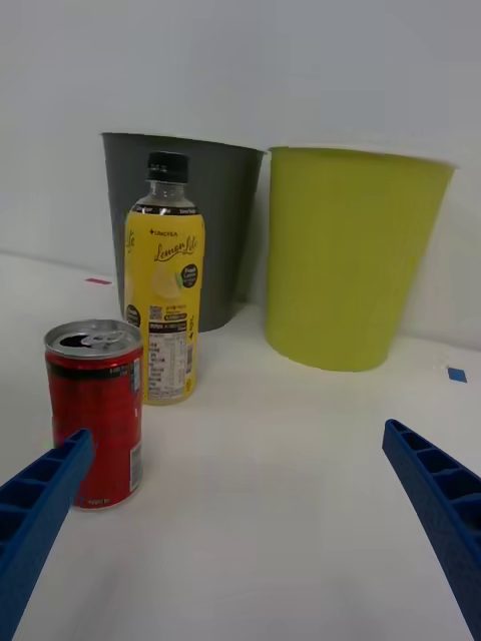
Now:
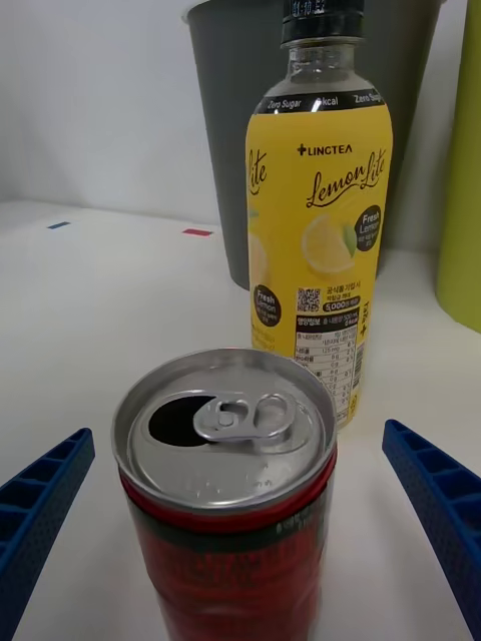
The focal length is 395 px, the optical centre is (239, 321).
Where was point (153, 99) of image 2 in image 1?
[71, 173]
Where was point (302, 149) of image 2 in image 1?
[151, 231]
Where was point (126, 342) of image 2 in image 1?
[32, 351]
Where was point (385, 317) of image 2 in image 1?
[227, 345]
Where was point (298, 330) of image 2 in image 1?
[150, 331]
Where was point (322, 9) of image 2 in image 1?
[164, 170]
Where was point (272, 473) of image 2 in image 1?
[111, 352]
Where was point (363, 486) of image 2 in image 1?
[185, 429]
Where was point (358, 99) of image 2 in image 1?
[181, 211]
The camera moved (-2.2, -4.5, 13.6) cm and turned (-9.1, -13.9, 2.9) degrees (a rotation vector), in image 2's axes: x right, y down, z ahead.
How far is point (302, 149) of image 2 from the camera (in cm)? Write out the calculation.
Match in image 1: (151, 231)
Lens distortion: small
Without the rotation = (151, 231) rotated by (9.1, 13.9, -2.9) degrees = (240, 167)
Disparity in x = 240 − 302 = -62 px
Pixels from centre = 240 − 239 = 1 px
Depth = (focal length × move right − pixels from centre × move ahead) / disparity = (395 × (-2.2) − 1 × 13.6) / (-62) = (-869 − 13.6) / (-62) = -882.6 / (-62) = 14.2 cm
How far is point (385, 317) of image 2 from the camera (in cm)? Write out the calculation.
Match in image 1: (227, 345)
Lens distortion: small
Without the rotation = (227, 345) rotated by (9.1, 13.9, -2.9) degrees = (324, 280)
Disparity in x = 324 − 385 = -61 px
Pixels from centre = 324 − 239 = 85 px
Depth = (focal length × move right − pixels from centre × move ahead) / disparity = (395 × (-2.2) − 85 × 13.6) / (-61) = (-869 − 1156) / (-61) = -2025 / (-61) = 33.2 cm
